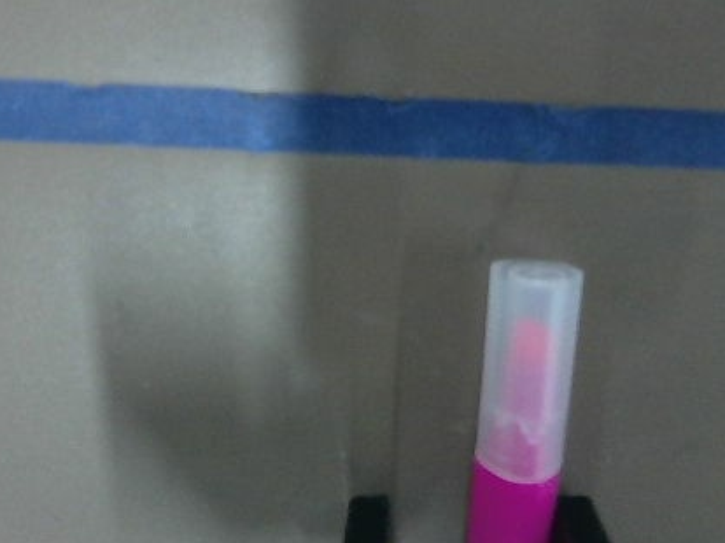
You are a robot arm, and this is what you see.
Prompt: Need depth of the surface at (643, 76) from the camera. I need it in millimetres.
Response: 134 mm

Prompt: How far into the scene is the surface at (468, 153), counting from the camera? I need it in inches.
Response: 5.4 in

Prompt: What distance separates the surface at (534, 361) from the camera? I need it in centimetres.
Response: 13.9 cm

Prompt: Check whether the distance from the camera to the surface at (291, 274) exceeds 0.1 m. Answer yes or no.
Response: Yes

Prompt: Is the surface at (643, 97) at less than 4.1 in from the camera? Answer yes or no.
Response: No

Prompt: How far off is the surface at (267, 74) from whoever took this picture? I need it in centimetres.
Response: 13.4 cm

